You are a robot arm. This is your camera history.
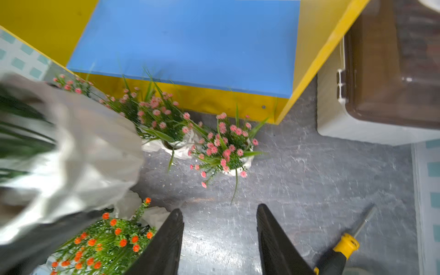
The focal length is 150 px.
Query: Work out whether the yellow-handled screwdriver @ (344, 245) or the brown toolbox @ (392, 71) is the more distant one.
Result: The yellow-handled screwdriver.
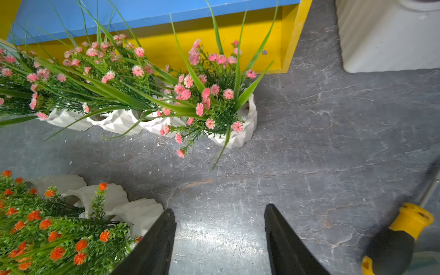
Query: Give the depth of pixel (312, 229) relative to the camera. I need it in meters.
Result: Roughly 0.234m.
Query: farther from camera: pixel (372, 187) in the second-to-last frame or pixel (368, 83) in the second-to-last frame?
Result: Pixel (372, 187) in the second-to-last frame.
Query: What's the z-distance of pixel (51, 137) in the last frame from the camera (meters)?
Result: Roughly 0.406m.
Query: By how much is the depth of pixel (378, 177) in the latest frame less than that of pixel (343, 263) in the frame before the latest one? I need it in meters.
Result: 0.055m.
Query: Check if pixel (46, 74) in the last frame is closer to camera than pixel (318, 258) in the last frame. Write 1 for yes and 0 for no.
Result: 1
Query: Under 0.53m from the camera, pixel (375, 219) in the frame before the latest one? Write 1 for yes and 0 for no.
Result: 1
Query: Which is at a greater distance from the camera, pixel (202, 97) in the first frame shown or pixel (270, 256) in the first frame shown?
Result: Pixel (202, 97) in the first frame shown.
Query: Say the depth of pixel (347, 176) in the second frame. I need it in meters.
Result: Roughly 0.238m.
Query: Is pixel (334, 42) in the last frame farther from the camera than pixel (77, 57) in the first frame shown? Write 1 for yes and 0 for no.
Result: 0
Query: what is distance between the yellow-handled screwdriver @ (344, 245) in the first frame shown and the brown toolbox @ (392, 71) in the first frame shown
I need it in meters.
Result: Roughly 0.293m.
